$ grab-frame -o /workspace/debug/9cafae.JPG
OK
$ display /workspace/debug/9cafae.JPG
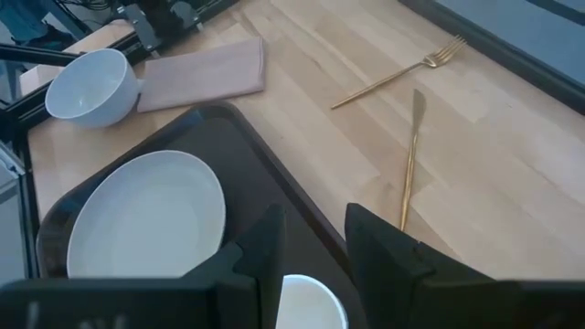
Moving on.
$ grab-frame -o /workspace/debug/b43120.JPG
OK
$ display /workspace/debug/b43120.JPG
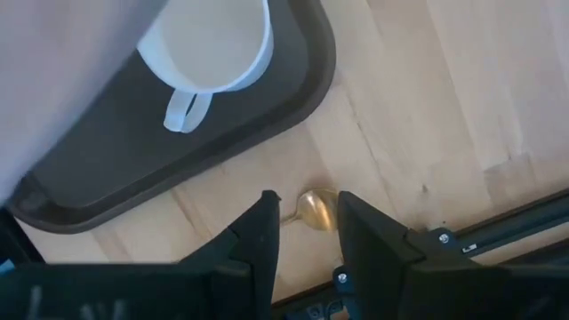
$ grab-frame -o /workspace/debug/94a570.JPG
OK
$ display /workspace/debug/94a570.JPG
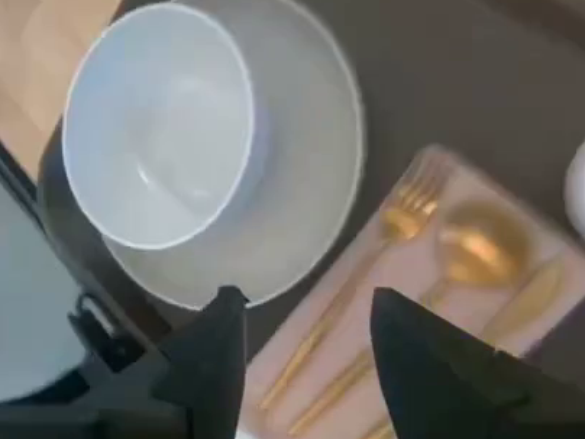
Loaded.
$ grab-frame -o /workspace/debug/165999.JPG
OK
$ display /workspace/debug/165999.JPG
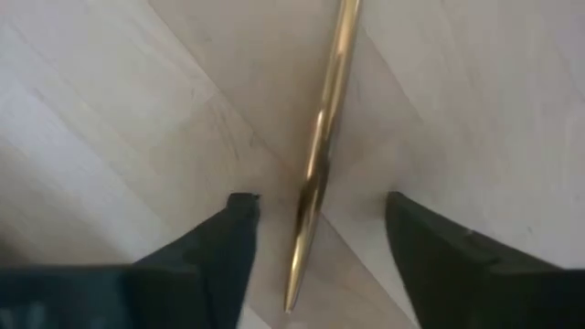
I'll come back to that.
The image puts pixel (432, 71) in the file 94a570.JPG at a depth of 11.5 in.
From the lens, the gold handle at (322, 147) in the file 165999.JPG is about 3.5 in away.
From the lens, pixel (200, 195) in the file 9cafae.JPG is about 16.4 in away.
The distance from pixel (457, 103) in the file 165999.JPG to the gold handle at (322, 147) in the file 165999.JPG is 1.6 in.
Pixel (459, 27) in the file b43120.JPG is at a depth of 10.4 in.
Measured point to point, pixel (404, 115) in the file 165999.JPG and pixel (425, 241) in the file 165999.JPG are 1.4 in apart.
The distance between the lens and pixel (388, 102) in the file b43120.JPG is 11.0 in.
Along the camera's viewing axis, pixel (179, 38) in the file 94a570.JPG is 12.4 in out.
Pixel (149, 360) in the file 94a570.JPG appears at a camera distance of 2.7 in.
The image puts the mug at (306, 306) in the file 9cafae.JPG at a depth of 10.6 in.
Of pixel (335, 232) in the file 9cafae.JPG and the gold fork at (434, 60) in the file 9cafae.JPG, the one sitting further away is the gold fork at (434, 60) in the file 9cafae.JPG.
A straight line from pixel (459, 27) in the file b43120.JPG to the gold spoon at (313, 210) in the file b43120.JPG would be 8.7 in long.
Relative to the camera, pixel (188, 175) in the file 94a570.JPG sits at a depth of 13.1 in.
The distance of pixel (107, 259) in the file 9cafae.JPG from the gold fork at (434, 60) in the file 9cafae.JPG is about 22.1 in.
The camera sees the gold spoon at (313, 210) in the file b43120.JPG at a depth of 11.7 in.
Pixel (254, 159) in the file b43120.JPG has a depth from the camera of 11.5 in.
